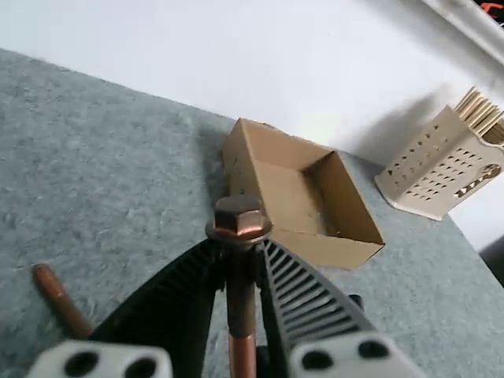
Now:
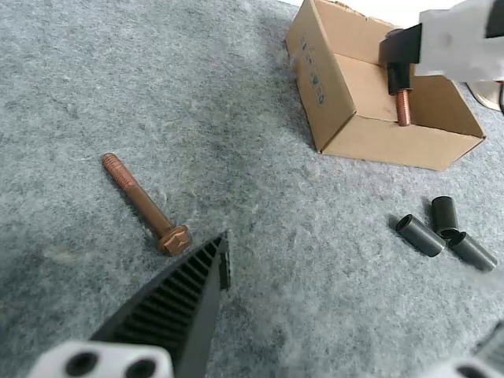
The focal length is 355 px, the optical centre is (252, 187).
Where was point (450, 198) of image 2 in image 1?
[358, 296]
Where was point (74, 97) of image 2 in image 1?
[14, 207]
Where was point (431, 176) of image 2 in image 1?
[345, 274]
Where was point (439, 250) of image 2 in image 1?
hidden
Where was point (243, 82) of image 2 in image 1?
[179, 189]
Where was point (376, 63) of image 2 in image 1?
[300, 170]
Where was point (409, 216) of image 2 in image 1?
hidden
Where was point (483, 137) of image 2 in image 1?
[384, 243]
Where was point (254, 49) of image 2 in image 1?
[192, 158]
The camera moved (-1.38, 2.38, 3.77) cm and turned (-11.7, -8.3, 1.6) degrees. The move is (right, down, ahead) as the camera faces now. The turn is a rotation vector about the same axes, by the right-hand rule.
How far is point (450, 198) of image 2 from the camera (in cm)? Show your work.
Same point in image 1: (358, 296)
Lens distortion: small
Corrected for the turn = (358, 296) rotated by (11.7, 8.3, -1.6) degrees = (414, 220)
Shift in x = 414 - 450 = -36 px
Pixels from centre = 414 - 252 = 162 px
Depth = (focal length · move right - pixels from centre · move ahead) / shift = (355 · (-1.38) - 162 · 3.77) / (-36) = (-489.9 - 610.74) / (-36) = -1100.64 / (-36) = 30.6 cm
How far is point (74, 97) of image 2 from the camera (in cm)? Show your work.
Same point in image 1: (14, 207)
Lens distortion: small
Corrected for the turn = (14, 207) rotated by (11.7, 8.3, -1.6) degrees = (81, 141)
Shift in y = 141 - 97 = 44 px
Pixels from centre = 141 - 187 = -46 px
Depth = (focal length · move down - pixels from centre · move ahead) / shift = (355 · 2.38 - (-46) · 3.77) / 44 = (844.9 - (-173.42)) / 44 = 1018.32 / 44 = 23.1 cm
